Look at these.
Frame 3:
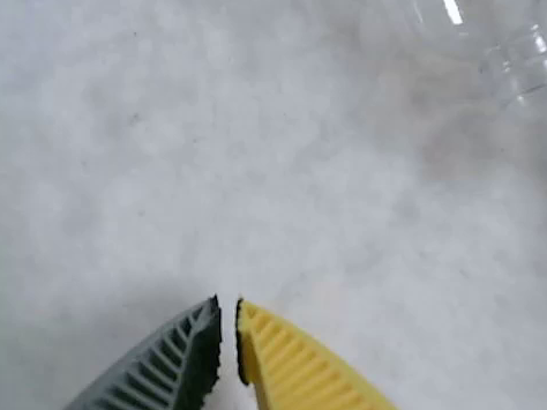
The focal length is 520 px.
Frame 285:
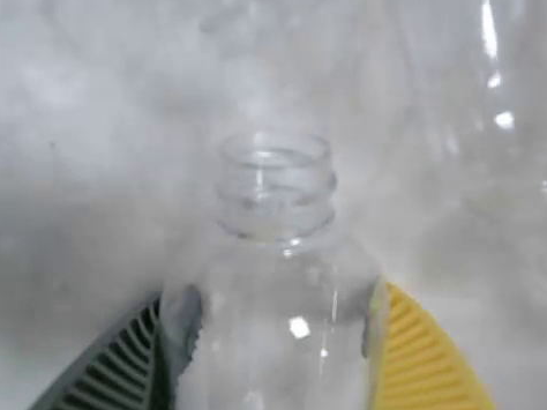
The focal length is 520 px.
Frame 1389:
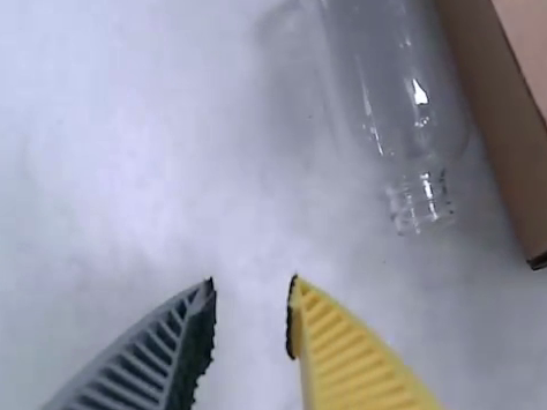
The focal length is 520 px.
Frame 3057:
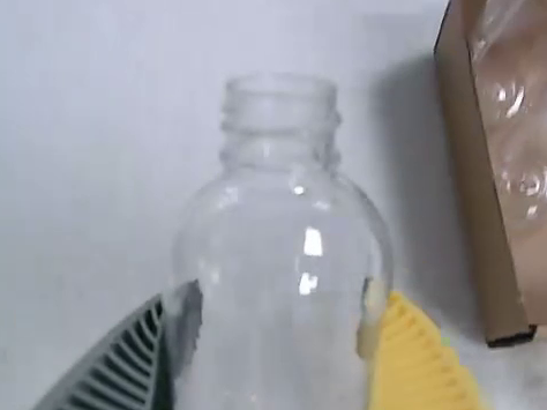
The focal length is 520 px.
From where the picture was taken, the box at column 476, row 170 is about 237 millimeters away.
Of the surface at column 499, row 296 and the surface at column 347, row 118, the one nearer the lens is the surface at column 499, row 296.
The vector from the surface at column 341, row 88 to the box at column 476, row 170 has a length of 88 millimeters.
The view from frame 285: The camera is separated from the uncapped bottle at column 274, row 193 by 135 millimeters.
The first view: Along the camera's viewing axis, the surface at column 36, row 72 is 166 millimeters out.
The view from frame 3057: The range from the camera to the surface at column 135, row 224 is 270 millimeters.
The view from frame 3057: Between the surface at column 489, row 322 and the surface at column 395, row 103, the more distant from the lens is the surface at column 395, row 103.
